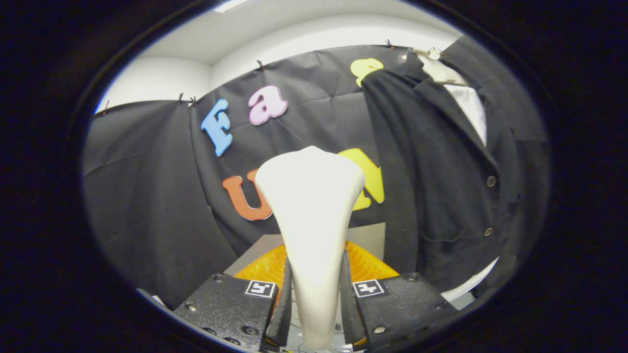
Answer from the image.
range to point (442, 189) (centimeters): 18.5
point (236, 189) or point (318, 286) nearer camera: point (318, 286)
point (381, 93) depth value (centimeters): 22.2
